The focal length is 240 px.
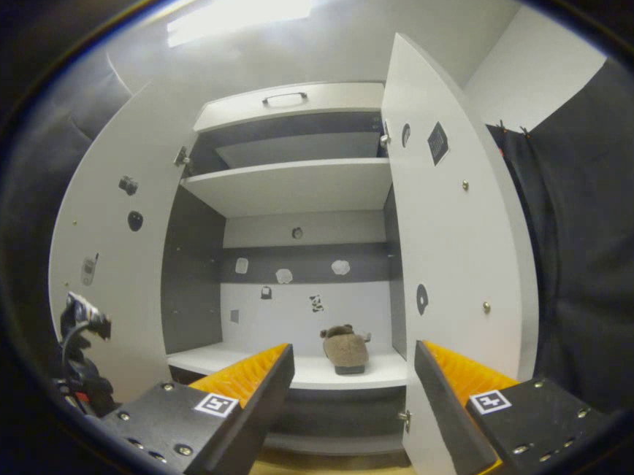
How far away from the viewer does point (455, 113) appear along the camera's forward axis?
0.472 feet

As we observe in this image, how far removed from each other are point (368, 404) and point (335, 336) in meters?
0.327

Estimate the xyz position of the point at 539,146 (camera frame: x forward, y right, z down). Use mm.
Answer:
(718, 1127, -588)

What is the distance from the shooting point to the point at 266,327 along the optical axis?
0.620 m

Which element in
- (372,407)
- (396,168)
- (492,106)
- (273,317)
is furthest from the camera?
(492,106)

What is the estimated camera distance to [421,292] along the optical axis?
251 millimetres

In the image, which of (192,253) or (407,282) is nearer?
(407,282)

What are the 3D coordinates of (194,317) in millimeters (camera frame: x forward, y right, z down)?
(516, -325, 225)

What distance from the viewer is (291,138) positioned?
1.970 ft

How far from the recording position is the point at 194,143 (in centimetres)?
52.8

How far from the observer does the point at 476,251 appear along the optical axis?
0.136 metres

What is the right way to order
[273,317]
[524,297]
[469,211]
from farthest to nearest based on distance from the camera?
[273,317] → [469,211] → [524,297]

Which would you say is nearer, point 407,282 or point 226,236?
point 407,282

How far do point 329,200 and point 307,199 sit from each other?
0.197 feet

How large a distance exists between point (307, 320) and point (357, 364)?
0.916 ft

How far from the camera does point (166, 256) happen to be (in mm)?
446

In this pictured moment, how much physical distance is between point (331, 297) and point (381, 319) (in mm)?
156

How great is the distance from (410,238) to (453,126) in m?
0.190

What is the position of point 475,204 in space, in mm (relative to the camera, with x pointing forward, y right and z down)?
(136, 110, -28)

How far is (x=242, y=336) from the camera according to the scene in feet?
2.036

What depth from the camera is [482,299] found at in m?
0.124

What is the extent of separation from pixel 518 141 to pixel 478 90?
101.4 centimetres

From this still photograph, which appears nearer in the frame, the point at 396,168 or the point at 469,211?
the point at 469,211
